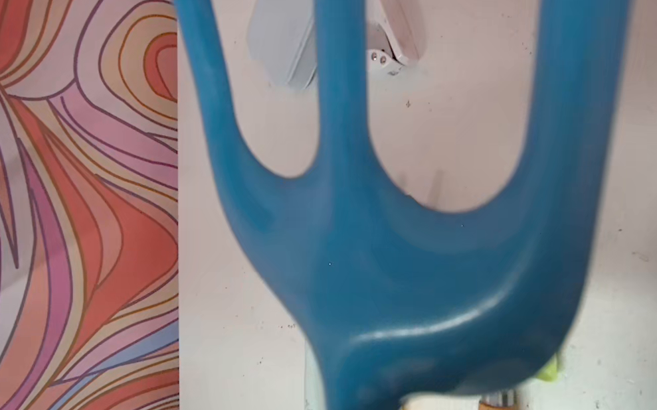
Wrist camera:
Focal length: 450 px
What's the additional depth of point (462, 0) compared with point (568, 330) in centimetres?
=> 22.9
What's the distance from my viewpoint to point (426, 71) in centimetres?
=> 32.4
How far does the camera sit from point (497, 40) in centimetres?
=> 28.2
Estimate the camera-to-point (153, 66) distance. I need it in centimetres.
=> 70.7
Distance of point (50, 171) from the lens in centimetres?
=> 62.1
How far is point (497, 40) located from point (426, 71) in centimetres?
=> 5.6
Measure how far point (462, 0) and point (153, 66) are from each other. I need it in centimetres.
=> 53.8
